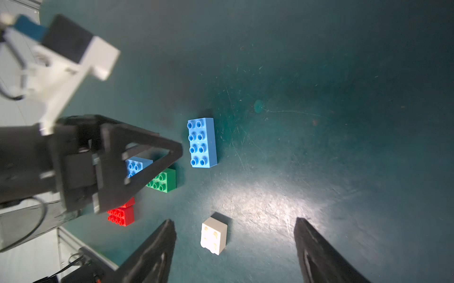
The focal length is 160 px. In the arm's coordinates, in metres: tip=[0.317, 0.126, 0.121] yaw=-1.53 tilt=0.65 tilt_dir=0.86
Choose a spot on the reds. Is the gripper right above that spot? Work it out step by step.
Reds: at (120, 215)
Going straight down, the gripper lands at: (274, 180)
Error right in the picture ≈ -0.313 m
Error up in the picture ≈ -0.108 m
Picture right, in the arm's axes = (cos(yaw), sin(yaw)) = (cos(-1.53), sin(-1.53)) = (0.041, -0.999)
Picture up, in the arm's axes = (-sin(yaw), cos(yaw)) = (0.999, 0.041)
Move = error right × picture right + error up × picture up = -0.313 × (0.041, -0.999) + (-0.108) × (0.999, 0.041) = (-0.121, 0.308) m
Target = tip + move = (0.317, 0.126) + (-0.121, 0.308) = (0.196, 0.434) m
Length of the move = √((-0.121)² + 0.308²) = 0.331 m
Lined up (within 0.02 m)? 0.331 ≥ 0.02, so no
